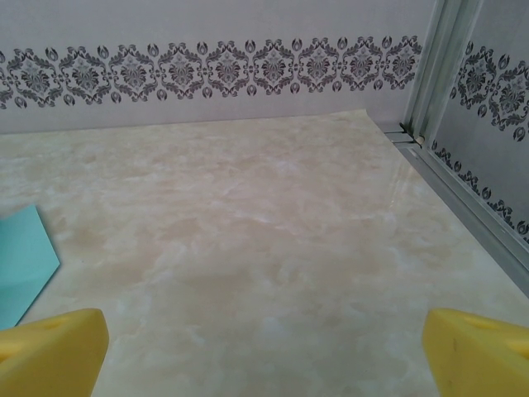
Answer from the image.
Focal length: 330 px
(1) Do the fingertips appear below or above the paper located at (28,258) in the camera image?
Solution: Below.
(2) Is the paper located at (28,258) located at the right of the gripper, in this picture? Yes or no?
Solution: No.
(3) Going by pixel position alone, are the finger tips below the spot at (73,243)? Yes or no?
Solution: Yes.
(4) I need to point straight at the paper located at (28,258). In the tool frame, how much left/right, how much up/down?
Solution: 189 mm left; 80 mm down.
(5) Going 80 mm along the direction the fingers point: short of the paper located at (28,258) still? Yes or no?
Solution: Yes.
